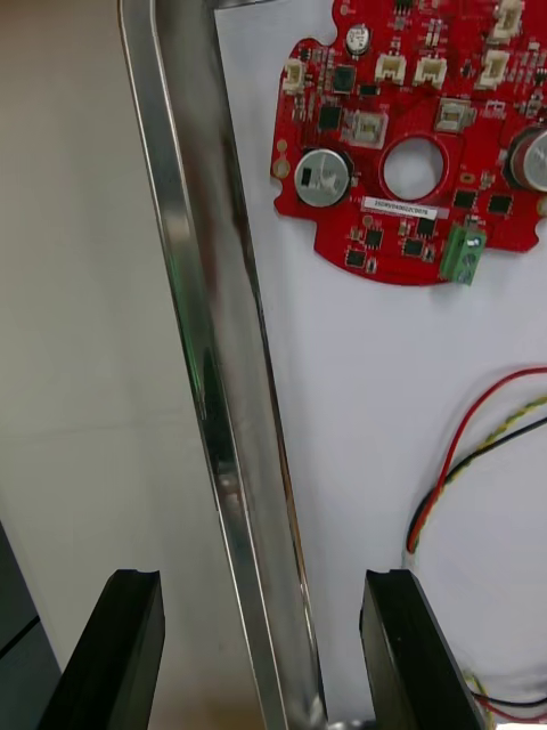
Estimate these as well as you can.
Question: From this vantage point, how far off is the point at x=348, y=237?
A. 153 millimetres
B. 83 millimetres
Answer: A

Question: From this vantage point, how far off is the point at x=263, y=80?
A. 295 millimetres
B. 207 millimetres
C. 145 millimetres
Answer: C

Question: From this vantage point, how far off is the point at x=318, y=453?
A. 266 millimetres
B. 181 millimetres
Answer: B

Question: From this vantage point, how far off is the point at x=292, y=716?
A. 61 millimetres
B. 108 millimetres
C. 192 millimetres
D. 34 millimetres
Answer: C

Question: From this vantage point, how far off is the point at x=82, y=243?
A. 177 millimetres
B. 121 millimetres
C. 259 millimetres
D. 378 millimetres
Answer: A

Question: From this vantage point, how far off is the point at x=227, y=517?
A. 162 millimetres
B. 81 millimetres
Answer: A

